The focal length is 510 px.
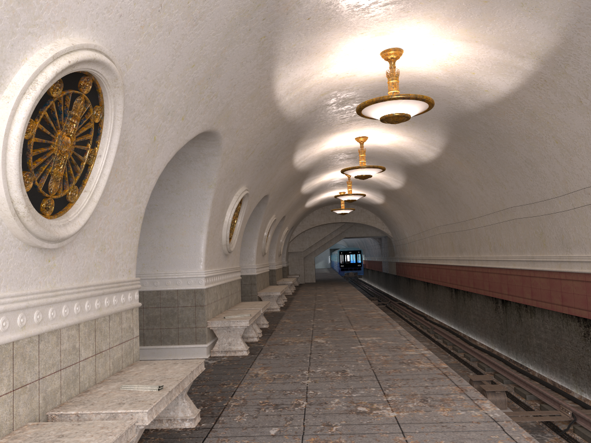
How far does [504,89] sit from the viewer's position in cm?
706

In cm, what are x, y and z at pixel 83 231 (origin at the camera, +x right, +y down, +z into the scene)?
(-146, 7, 353)

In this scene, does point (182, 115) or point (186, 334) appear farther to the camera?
point (186, 334)

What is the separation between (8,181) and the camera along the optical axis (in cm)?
253

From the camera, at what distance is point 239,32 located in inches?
180

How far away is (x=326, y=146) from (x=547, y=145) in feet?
17.1

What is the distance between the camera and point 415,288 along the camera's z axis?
21.8 m

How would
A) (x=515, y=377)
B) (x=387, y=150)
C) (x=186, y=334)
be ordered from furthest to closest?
(x=387, y=150), (x=515, y=377), (x=186, y=334)

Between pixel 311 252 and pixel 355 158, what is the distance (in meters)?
14.6

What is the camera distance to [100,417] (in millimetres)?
2993

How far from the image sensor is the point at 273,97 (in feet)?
22.1

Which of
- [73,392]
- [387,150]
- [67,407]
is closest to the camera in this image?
[67,407]

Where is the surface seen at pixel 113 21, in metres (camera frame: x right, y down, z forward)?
(-1.08, -1.19, 3.03)

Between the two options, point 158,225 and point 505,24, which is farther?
point 158,225

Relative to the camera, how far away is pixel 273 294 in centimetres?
1330

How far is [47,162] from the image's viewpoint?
2.92 metres

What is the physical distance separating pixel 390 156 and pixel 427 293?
26.0 feet

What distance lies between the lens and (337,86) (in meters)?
7.68

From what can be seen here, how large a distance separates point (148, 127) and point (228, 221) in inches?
169

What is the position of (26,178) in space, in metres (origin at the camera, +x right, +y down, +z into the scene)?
(-1.44, -0.23, 2.74)

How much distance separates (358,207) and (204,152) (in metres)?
19.7

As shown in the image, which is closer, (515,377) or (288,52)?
(288,52)

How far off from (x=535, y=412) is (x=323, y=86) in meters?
5.52
